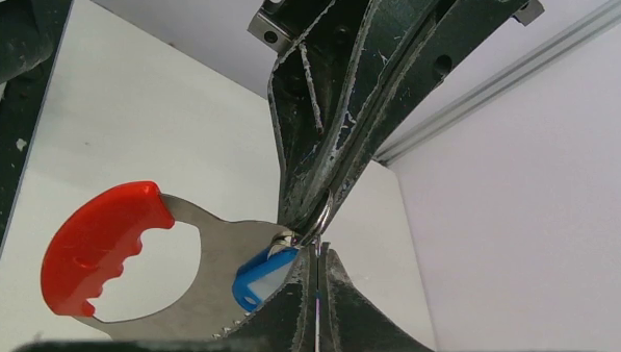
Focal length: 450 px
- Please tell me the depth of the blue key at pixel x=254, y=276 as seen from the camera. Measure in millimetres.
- The blue key at pixel x=254, y=276 sits about 161 mm away.
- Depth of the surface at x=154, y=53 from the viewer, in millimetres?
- Roughly 663 mm.
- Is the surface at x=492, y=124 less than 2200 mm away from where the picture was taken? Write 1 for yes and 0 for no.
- 1
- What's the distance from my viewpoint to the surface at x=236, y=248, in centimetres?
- 16 cm from the camera.
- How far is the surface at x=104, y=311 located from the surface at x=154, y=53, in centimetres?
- About 39 cm apart.
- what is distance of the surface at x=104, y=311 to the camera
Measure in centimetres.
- 43 cm from the camera.
